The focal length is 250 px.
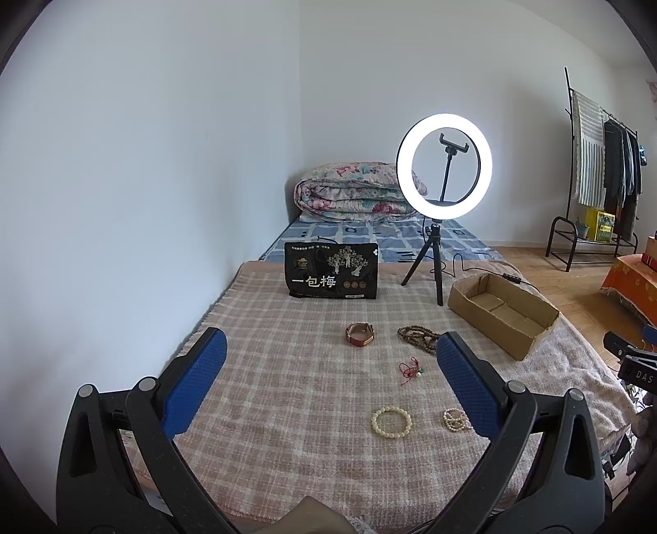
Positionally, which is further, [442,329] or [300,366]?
[442,329]

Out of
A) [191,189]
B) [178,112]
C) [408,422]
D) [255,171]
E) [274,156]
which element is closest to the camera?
[408,422]

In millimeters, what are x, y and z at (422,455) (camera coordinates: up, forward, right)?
(-268, 251, 128)

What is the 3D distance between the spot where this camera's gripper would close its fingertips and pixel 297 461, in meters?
0.272

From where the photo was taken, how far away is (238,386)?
382mm

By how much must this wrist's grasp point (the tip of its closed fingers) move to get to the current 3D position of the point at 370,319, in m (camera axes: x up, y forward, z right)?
(-0.102, 0.430, 0.094)

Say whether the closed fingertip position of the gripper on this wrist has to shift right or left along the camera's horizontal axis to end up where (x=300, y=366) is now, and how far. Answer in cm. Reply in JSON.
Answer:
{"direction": "left", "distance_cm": 5.2}

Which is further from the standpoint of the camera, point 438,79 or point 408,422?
point 438,79

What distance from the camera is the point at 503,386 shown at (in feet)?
0.204

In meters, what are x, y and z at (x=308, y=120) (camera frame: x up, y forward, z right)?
(1.003, 1.645, -0.153)

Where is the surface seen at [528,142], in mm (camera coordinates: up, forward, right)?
(988, 1474, 1685)

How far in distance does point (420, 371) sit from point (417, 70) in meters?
1.941

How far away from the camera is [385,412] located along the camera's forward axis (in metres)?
0.332

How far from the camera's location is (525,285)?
63.0cm

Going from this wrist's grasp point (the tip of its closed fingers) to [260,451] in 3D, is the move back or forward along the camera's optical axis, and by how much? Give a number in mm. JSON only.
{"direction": "forward", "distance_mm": 141}

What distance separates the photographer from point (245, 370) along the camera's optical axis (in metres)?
0.418

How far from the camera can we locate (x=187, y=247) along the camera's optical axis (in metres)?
0.520

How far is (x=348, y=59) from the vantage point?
1418 millimetres

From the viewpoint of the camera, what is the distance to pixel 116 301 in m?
0.303

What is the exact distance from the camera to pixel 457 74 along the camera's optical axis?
4.481 feet

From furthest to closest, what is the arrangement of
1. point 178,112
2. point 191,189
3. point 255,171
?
point 255,171 > point 191,189 > point 178,112

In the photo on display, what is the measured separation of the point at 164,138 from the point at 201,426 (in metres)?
0.537

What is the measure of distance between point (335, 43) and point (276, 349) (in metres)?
1.980

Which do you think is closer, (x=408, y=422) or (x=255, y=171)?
(x=408, y=422)

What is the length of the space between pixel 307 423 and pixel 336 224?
44.43 inches

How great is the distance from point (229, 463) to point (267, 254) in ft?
2.741

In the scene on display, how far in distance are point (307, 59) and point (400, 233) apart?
4.766 feet
